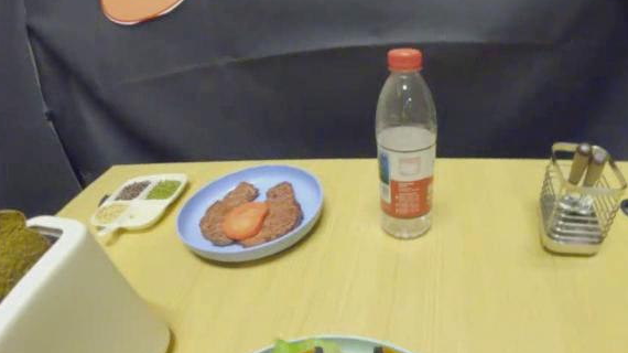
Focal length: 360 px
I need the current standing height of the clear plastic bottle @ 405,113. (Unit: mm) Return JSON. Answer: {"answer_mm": 217}
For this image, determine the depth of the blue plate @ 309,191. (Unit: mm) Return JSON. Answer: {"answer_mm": 507}
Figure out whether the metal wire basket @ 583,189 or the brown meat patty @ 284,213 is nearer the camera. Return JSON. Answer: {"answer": "metal wire basket"}
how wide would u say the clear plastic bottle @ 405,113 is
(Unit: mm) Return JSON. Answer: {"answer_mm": 60}
